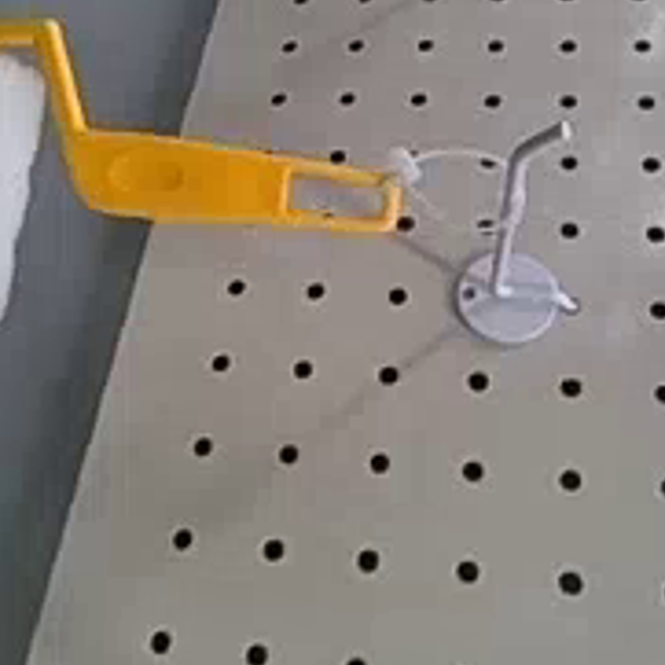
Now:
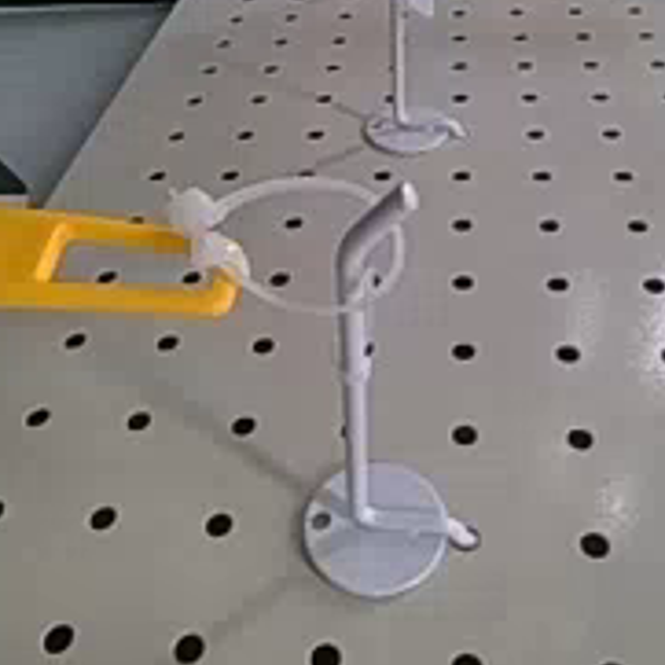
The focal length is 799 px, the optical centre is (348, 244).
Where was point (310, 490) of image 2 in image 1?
[459, 272]
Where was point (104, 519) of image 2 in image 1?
[317, 292]
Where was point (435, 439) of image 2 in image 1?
[548, 233]
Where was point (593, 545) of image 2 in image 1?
[658, 310]
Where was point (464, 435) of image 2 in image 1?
[569, 230]
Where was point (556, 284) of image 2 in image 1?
[645, 103]
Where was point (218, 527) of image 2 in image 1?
[397, 297]
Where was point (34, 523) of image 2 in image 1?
[268, 295]
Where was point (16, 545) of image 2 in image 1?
[259, 310]
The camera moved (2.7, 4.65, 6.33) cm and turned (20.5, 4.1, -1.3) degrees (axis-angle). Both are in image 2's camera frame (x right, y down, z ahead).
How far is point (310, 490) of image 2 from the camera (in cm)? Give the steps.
Match in image 1: (459, 272)
Lens distortion: small
Without the rotation = (459, 272) rotated by (-20.5, -4.1, 1.3) degrees = (403, 576)
Disparity in x = 403 − 310 = 93 px
Pixels from centre = 403 − 348 = 55 px
Depth = (focal length × move right − pixels from centre × move ahead) / disparity = (799 × 2.7 − 55 × 6.33) / 93 = (2157.3 − 348.15) / 93 = 1809.15 / 93 = 19.5 cm
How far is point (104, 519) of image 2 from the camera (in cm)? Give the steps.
Match in image 1: (317, 292)
Lens distortion: small
Without the rotation = (317, 292) rotated by (-20.5, -4.1, 1.3) degrees = (249, 598)
Disparity in x = 249 − 104 = 145 px
Pixels from centre = 249 − 348 = -99 px
Depth = (focal length × move right − pixels from centre × move ahead) / disparity = (799 × 2.7 − (-99) × 6.33) / 145 = (2157.3 − (-626.67)) / 145 = 2783.97 / 145 = 19.2 cm
